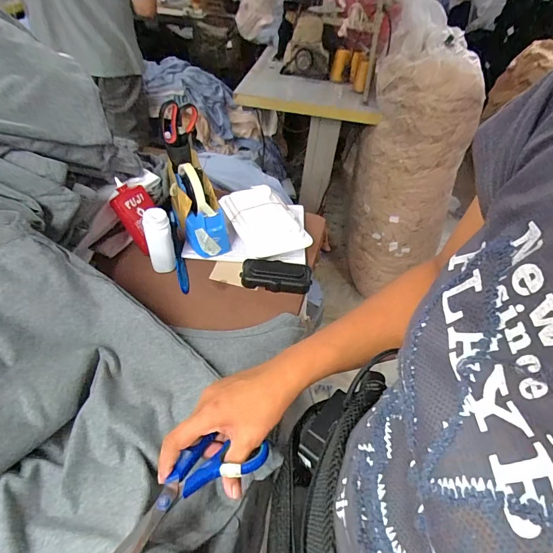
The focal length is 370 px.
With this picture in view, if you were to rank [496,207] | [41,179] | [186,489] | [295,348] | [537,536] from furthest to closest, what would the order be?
1. [41,179]
2. [295,348]
3. [186,489]
4. [496,207]
5. [537,536]

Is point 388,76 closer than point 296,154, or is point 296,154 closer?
point 388,76

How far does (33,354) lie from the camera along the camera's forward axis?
1.383ft

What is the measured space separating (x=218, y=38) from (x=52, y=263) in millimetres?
1614

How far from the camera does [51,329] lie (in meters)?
0.435

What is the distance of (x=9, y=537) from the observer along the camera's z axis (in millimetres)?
306

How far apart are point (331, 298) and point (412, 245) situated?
0.407m

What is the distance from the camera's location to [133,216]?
0.579 metres

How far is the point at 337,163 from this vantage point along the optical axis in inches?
68.53

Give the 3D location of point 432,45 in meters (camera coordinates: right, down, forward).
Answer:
(0.480, -0.710, 1.136)

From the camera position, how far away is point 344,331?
376 mm

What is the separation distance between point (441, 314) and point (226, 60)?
192.1cm

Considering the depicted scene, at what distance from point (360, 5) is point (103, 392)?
4.178 ft

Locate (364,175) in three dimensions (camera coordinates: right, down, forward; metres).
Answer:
(0.332, -0.380, 1.387)

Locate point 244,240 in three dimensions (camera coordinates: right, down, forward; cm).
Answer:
(-5.2, -5.9, 60.4)

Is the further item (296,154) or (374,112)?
(296,154)

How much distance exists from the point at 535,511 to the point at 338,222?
6.214 ft

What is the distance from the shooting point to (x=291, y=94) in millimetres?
1333

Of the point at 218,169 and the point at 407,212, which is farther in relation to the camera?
the point at 407,212

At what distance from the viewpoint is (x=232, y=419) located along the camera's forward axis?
32.8cm

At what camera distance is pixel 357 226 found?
61.54 inches

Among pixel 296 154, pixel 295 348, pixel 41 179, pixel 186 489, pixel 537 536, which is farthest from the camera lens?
pixel 296 154

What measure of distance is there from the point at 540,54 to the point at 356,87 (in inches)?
46.94
